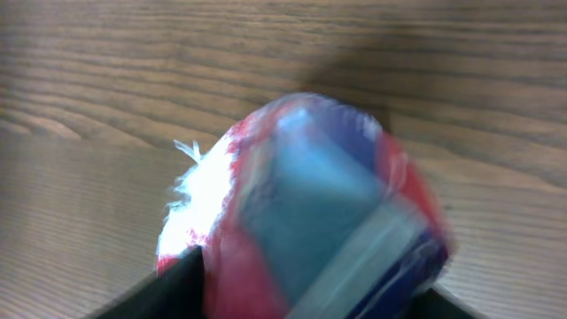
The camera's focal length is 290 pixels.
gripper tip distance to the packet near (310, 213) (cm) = 2
